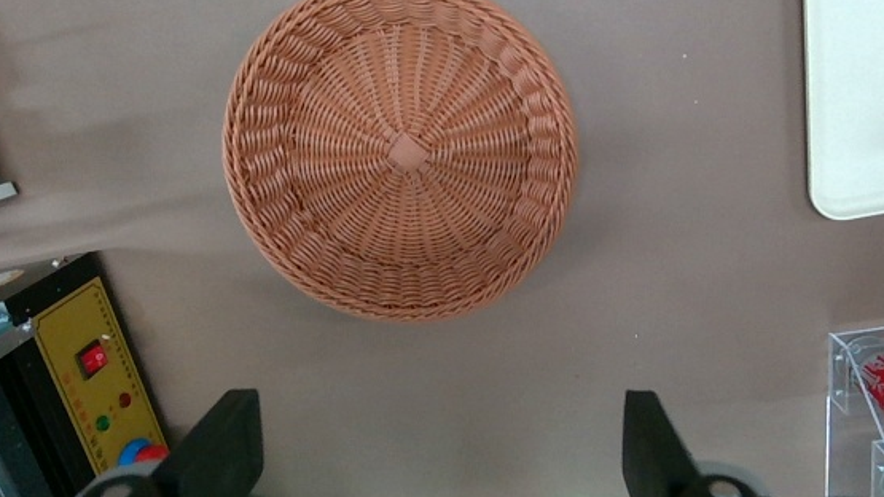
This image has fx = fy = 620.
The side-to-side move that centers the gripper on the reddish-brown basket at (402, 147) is 0.067 m to the left.
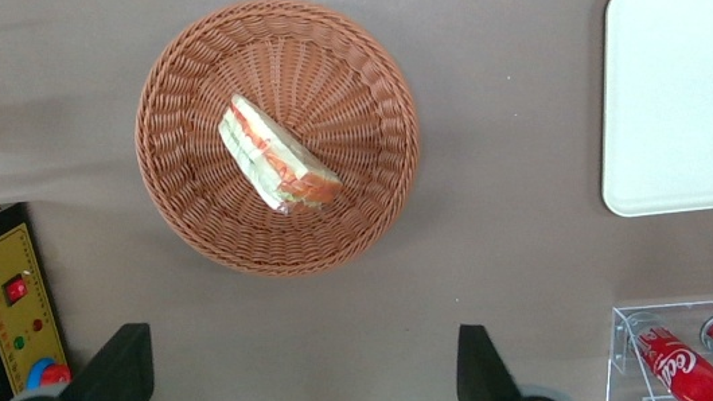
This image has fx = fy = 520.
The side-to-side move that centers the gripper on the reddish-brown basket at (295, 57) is 0.042 m to the left.
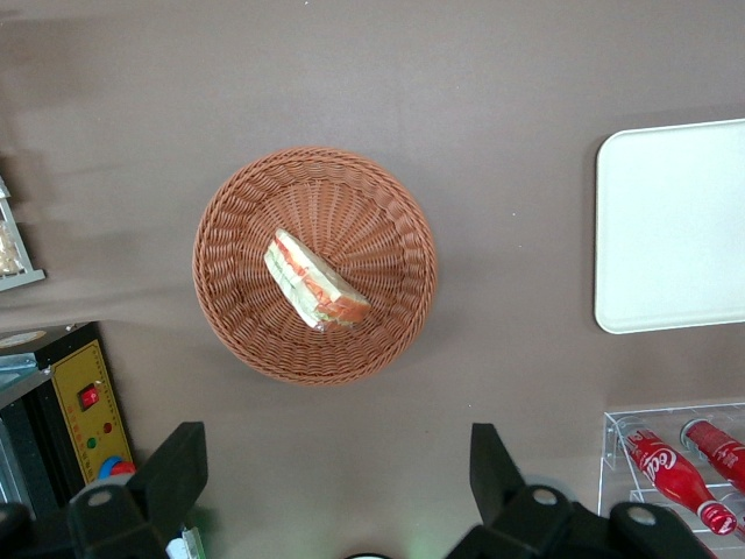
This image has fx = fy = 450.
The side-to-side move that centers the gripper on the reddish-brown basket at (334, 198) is 0.037 m to the left.
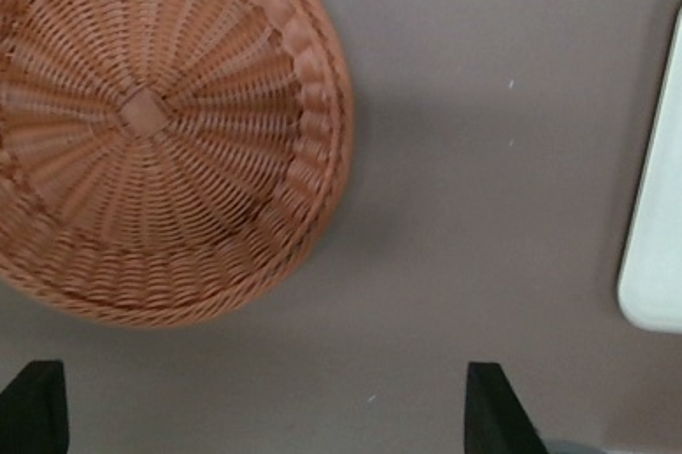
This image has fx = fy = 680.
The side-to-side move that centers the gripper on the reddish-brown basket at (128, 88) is 0.122 m to the left.
